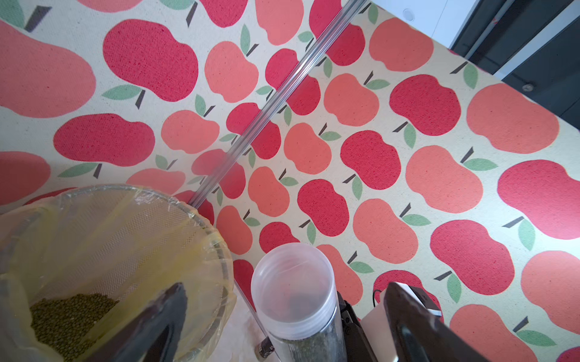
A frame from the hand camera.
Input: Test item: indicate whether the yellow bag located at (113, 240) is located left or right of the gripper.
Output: Hmm, left.
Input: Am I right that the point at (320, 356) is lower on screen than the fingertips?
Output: Yes.
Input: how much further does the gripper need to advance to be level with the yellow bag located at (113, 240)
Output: About 183 mm, forward only.
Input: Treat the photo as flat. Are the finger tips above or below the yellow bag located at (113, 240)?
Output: In the photo, the finger tips are below the yellow bag located at (113, 240).
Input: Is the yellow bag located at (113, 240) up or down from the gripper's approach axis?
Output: Move down.
